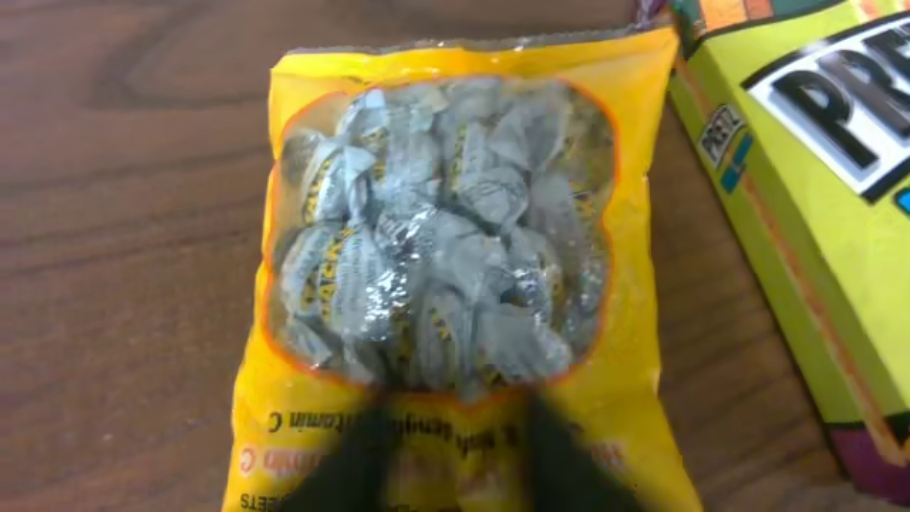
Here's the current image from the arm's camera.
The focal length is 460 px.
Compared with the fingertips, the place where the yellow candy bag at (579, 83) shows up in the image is higher.
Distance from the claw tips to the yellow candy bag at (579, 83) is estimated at 3 in.
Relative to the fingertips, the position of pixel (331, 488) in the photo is lower.
